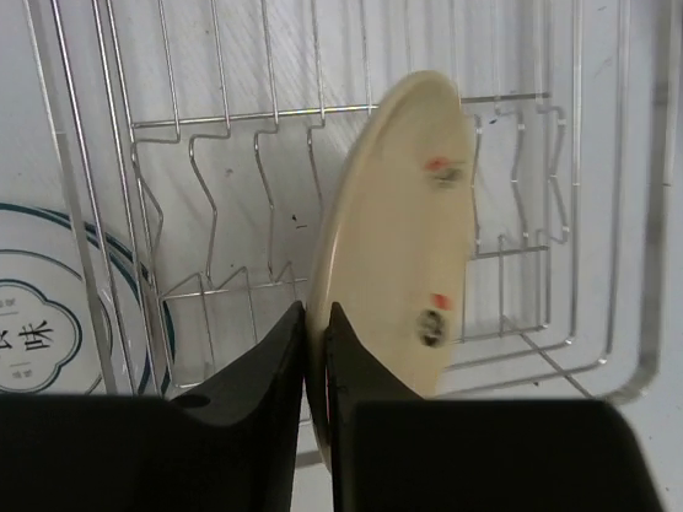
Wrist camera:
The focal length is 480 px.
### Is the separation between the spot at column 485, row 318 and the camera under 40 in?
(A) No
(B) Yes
(B) Yes

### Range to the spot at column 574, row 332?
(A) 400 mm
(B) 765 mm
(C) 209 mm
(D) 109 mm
(A) 400 mm

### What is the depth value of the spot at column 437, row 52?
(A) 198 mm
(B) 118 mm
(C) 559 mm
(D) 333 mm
(D) 333 mm

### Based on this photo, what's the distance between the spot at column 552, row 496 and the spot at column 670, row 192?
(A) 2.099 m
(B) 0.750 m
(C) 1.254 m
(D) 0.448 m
(D) 0.448 m

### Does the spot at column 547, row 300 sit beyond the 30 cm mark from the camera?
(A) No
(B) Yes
(B) Yes

